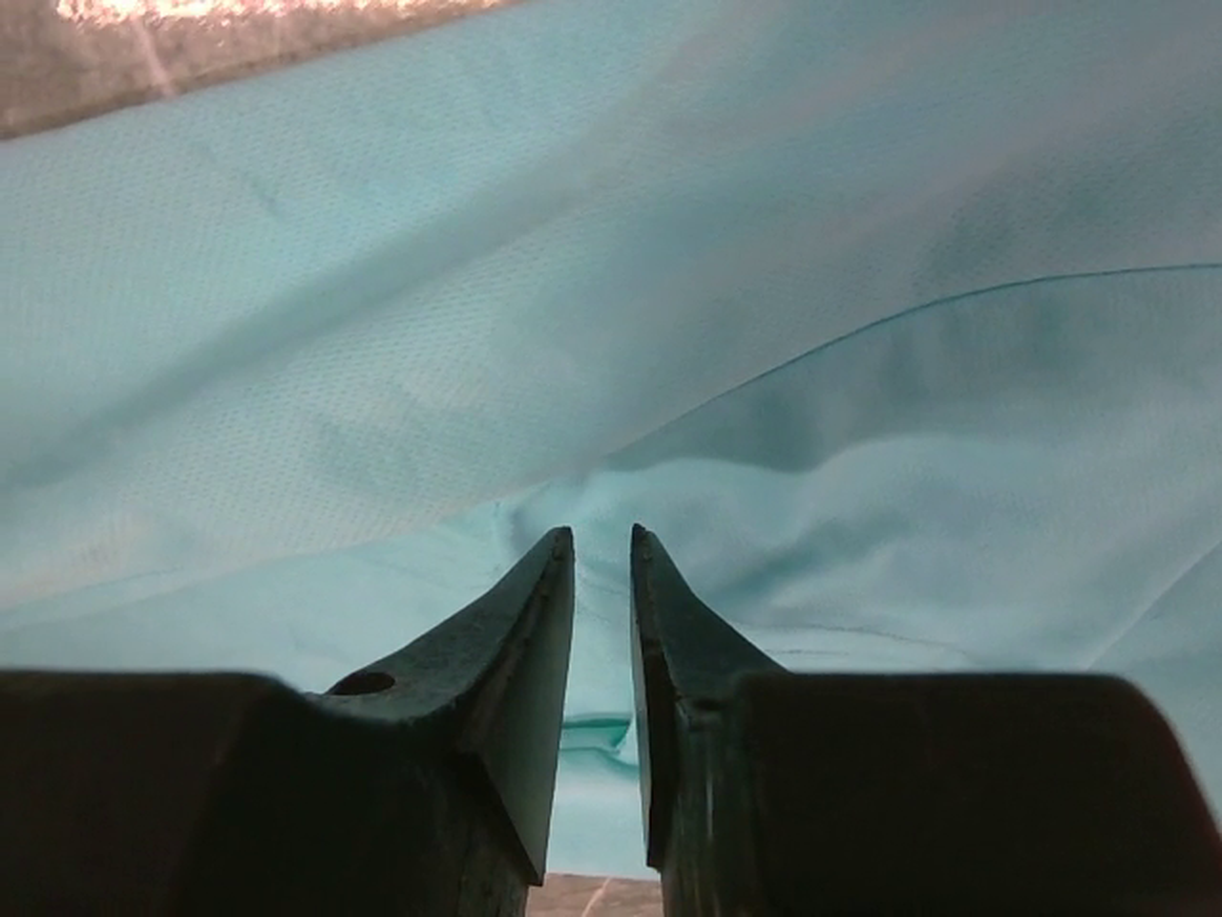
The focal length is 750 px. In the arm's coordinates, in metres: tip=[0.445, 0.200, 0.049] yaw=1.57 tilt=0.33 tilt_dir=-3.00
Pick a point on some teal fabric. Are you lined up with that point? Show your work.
Teal fabric: pixel (833, 295)
Where the gripper would land: (610, 474)
Error right in the picture: about 0.044 m
Error up in the picture: about 0.044 m
Picture right, in the arm's axes = (cos(yaw), sin(yaw)) = (cos(1.57), sin(1.57)) = (0.001, 1.000)
Picture up, in the arm's axes = (-sin(yaw), cos(yaw)) = (-1.000, 0.001)
Move = error right * picture right + error up * picture up = 0.044 * (0.001, 1.000) + 0.044 * (-1.000, 0.001) = (-0.044, 0.044) m
New position = tip + move = (0.445, 0.200) + (-0.044, 0.044) = (0.401, 0.244) m
Distance to move = sqrt((-0.044)^2 + 0.044^2) = 0.062 m
Lined up (within 0.02 m)? 0.062 >= 0.02, so no
